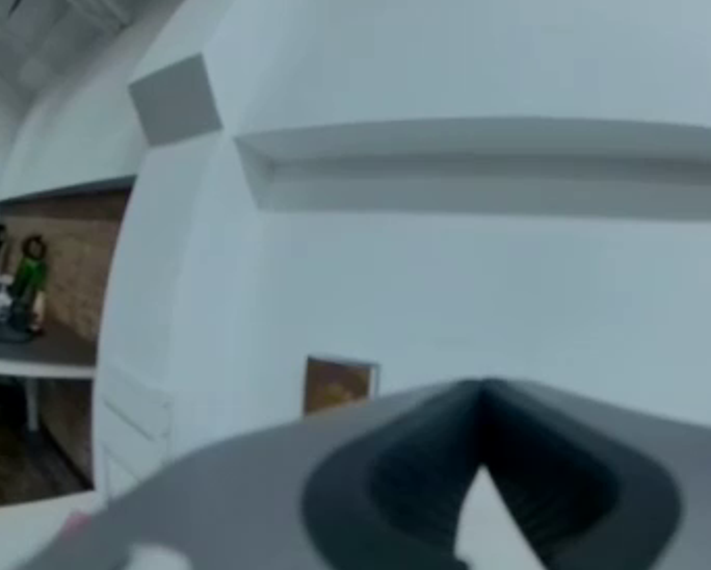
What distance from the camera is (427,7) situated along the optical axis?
60.5 cm

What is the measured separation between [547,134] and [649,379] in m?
0.55

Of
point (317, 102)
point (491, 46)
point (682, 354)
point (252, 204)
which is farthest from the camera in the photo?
point (252, 204)

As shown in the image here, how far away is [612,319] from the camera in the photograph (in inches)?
18.85

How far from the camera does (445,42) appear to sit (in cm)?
56.0

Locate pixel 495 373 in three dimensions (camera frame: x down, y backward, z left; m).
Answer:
(0.186, -0.581, -0.265)

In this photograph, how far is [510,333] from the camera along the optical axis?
1.890 ft

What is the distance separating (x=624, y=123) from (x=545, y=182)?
0.711 feet

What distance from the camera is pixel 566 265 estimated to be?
1.747 feet

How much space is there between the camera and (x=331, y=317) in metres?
0.77

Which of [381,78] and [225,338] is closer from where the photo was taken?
[381,78]

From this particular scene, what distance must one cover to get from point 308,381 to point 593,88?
84.7 centimetres

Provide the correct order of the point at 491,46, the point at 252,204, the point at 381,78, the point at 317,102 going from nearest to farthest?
the point at 491,46
the point at 381,78
the point at 317,102
the point at 252,204

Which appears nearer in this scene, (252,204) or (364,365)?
(364,365)

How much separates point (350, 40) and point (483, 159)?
477 mm

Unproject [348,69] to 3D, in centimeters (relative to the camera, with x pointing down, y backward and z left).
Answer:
(-50.6, -66.6, 5.1)

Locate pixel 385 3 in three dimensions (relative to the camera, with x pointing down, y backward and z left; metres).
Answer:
(-0.765, -0.670, -0.018)

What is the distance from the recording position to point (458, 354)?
2.043 feet

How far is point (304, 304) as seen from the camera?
2.655ft

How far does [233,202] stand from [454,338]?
651 millimetres

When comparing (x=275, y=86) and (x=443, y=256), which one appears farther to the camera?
(x=275, y=86)

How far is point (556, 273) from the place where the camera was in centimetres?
54.2

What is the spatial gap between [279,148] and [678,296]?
1.02 metres
